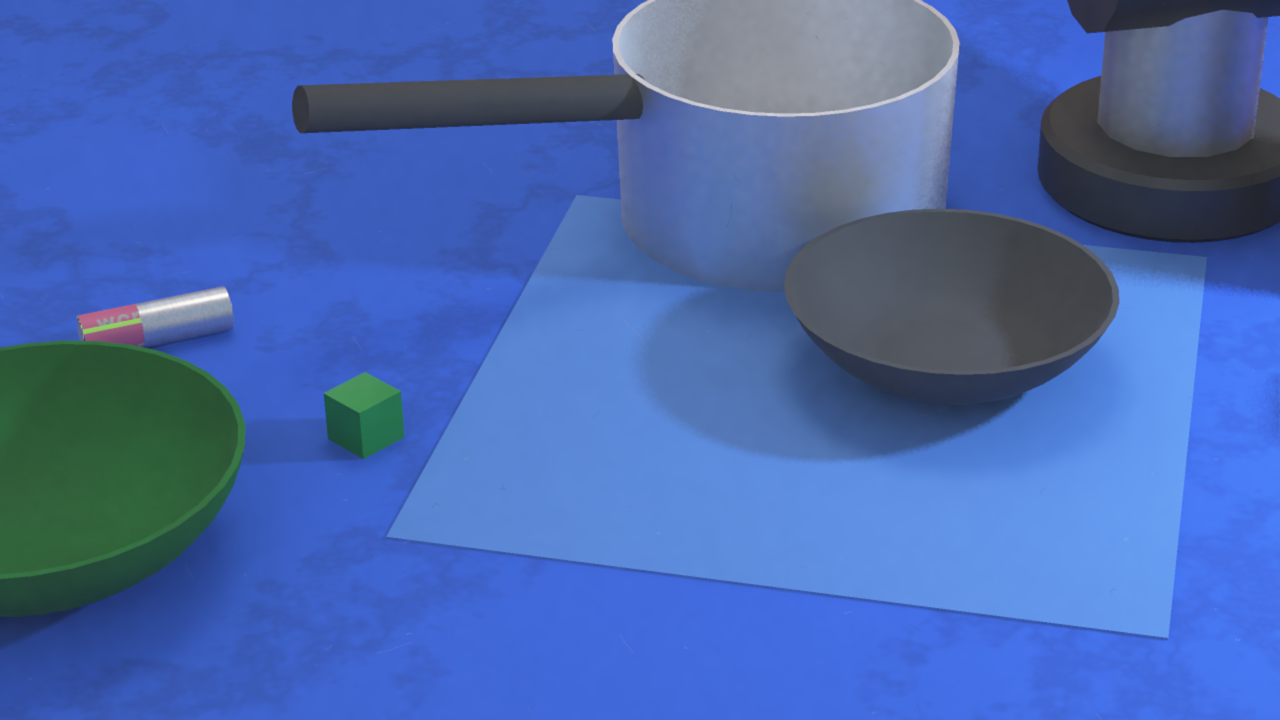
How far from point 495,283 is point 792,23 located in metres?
0.223

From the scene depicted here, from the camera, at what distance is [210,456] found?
1.065m

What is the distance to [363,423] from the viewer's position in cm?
109.9

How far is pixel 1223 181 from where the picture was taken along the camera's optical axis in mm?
1244

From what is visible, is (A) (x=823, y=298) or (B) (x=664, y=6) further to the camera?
(B) (x=664, y=6)

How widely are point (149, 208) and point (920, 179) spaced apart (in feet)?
1.307

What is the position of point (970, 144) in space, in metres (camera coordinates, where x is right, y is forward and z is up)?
(0.177, 1.358, 0.115)

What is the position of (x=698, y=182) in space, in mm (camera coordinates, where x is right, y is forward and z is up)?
(28, 1206, 84)

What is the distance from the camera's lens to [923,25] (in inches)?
50.49

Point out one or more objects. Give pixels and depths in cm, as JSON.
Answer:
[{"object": "cube", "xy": [364, 415], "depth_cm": 109.7}, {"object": "bowl", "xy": [951, 303], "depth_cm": 120.0}]

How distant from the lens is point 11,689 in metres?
0.975

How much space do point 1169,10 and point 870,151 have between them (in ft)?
0.534

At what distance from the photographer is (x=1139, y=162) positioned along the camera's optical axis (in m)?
1.261

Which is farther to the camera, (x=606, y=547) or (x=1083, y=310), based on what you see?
(x=1083, y=310)

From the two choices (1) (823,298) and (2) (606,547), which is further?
(1) (823,298)

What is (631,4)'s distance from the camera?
1524 mm

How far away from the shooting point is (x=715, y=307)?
47.74 inches

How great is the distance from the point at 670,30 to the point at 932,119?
6.48 inches
